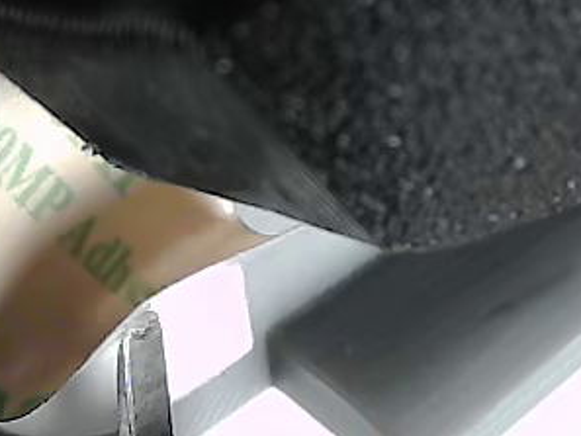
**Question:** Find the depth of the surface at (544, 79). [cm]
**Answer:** About 6.7 centimetres.

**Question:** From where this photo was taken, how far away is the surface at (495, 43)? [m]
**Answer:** About 0.064 metres.

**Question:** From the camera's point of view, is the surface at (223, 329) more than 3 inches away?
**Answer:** Yes.

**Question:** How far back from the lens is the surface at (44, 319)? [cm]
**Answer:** About 11.0 centimetres.

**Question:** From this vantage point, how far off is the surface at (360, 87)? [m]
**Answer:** About 0.065 metres.

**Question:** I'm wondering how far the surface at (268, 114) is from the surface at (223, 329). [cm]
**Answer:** About 6.5 centimetres.

